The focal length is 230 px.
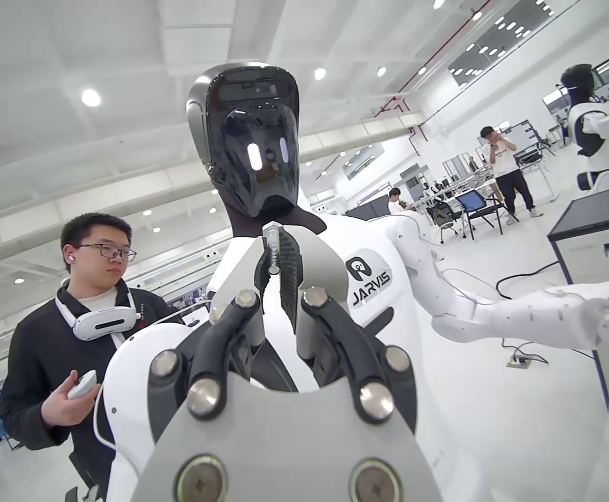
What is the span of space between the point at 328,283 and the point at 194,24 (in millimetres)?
3550

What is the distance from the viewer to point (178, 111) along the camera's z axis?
331.6 centimetres

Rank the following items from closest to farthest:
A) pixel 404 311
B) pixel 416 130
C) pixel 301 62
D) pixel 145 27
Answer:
pixel 404 311, pixel 145 27, pixel 301 62, pixel 416 130

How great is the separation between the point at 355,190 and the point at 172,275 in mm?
5084

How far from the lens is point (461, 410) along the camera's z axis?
3.732 ft

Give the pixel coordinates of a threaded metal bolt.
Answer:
(272, 251)

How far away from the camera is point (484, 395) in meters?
1.145

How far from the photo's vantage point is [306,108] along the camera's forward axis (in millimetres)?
4579

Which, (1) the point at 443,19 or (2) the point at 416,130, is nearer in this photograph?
(1) the point at 443,19

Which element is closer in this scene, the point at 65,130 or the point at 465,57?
the point at 65,130

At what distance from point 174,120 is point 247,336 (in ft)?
13.856

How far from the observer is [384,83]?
16.975 feet

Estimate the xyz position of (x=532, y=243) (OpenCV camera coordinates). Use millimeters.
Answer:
(2589, -19, 2242)

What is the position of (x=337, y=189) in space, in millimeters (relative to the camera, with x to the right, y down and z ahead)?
(1261, -1547, 6352)

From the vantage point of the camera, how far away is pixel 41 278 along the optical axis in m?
3.751

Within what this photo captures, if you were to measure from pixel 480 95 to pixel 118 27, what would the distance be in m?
6.626

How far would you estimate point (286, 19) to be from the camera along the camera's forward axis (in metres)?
2.900

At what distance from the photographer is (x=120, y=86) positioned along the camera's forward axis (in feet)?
8.542
